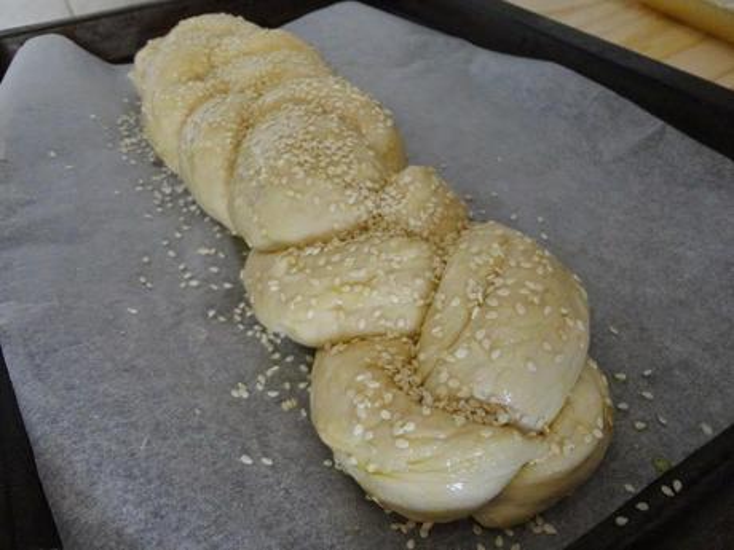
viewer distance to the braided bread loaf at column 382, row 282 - 44.8 cm
